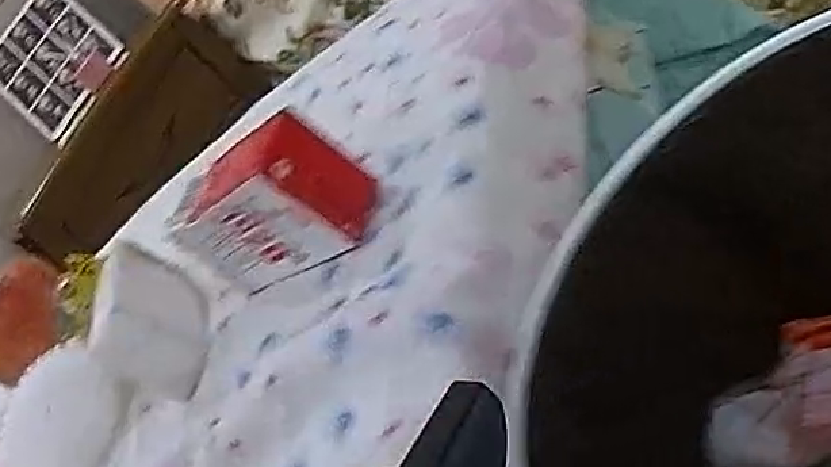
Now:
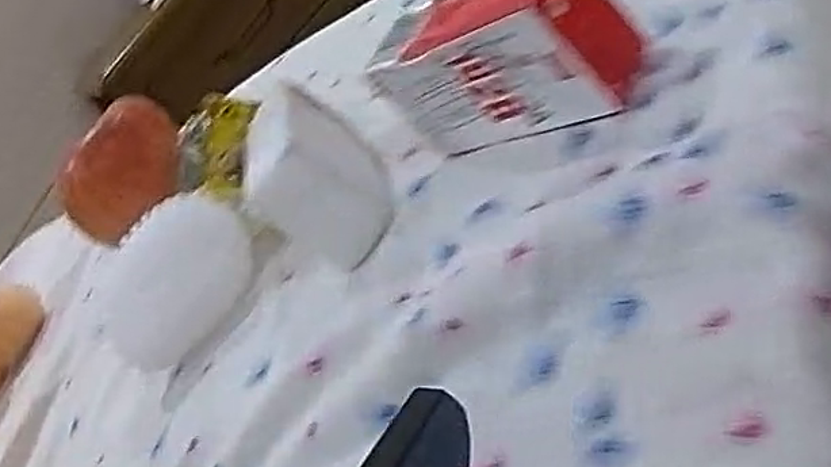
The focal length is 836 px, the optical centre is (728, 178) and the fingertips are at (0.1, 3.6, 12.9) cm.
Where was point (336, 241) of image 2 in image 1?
[165, 379]
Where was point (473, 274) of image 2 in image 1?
[247, 400]
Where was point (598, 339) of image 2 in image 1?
[328, 446]
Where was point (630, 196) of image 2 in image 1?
[339, 328]
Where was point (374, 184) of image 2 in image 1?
[193, 325]
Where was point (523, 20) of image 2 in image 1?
[257, 184]
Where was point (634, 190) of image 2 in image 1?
[343, 322]
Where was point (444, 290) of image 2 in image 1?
[231, 415]
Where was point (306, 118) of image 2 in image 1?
[138, 273]
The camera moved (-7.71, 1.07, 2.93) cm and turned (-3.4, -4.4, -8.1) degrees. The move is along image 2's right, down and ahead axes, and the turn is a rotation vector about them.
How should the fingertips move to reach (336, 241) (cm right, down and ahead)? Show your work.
Same point in image 1: (165, 379)
Lens distortion: too large to triangulate
Depth ~ 26.3 cm
Right of the camera ~ -13.4 cm
Down from the camera ~ 2.2 cm
From the fingertips = (right, down, depth) - fingertips = (-13.4, 2.2, 26.3) - (0.1, 3.6, 12.9) = (-13.5, -1.4, 13.4) cm
Between the fingers? no
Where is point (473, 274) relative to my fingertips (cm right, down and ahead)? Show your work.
Same point in image 1: (247, 400)
Lens distortion: too large to triangulate
Depth ~ 21.6 cm
Right of the camera ~ -6.9 cm
Down from the camera ~ 2.6 cm
From the fingertips = (right, down, depth) - fingertips = (-6.9, 2.6, 21.6) - (0.1, 3.6, 12.9) = (-7.0, -1.0, 8.7) cm
Between the fingers? no
